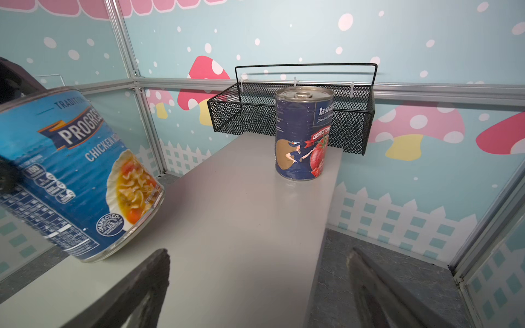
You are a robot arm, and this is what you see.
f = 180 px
lateral correction for the dark blue can at (303,104) - Right by 5.5 cm.
forward distance from the jaw tips along the gripper's axis to the dark blue can at (303,104) - 15.0 cm.
hand-cam up/down offset from the gripper axis to the dark blue can at (303,104) - Up by 4.3 cm.
